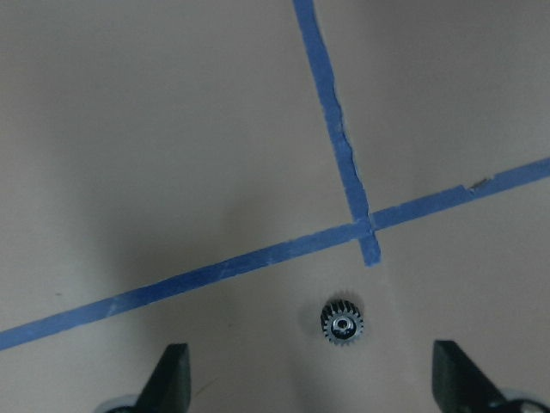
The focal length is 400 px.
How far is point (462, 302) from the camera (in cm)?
21.7
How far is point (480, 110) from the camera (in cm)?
19.8
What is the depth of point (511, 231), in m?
0.210
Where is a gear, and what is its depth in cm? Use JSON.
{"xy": [340, 316], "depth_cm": 20.9}
